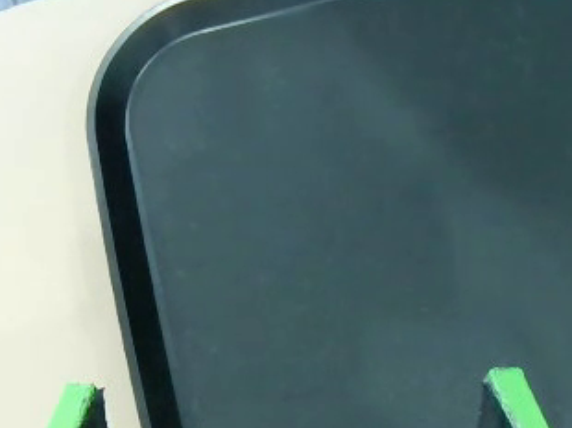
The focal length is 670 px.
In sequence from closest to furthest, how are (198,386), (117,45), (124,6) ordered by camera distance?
(198,386), (117,45), (124,6)

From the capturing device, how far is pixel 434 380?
258 mm

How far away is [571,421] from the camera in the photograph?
25.2cm

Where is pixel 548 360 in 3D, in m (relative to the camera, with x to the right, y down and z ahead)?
(0.109, 0.061, 0.258)

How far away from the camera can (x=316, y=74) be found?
29.0 centimetres

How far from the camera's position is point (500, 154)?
0.914 ft

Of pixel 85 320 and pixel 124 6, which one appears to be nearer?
pixel 85 320

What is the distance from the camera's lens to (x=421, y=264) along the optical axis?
0.269 m

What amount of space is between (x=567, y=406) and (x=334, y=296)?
0.357 ft

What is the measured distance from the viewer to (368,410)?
0.257 meters

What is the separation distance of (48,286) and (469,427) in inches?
7.32

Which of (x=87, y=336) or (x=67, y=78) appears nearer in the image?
(x=87, y=336)

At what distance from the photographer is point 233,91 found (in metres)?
0.289

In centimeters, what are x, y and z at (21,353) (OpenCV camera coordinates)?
(-11.5, 6.0, 27.0)

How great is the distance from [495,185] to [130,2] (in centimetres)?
19.0

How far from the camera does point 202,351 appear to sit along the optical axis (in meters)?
0.265

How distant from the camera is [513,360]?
0.259 meters

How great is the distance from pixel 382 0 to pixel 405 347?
0.156 metres

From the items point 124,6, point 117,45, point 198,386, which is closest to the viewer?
point 198,386

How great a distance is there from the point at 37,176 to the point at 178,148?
67mm

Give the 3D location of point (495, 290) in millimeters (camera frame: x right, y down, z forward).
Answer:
(86, 32, 265)

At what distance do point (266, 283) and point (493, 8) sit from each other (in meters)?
0.165
